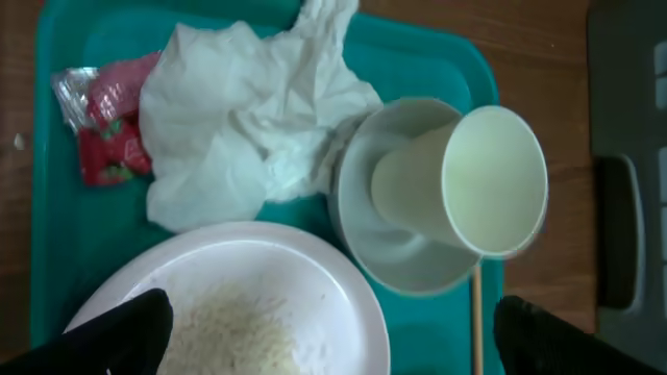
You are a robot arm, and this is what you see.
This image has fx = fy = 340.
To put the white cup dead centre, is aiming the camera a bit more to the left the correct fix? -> no
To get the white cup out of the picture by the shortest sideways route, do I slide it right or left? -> right
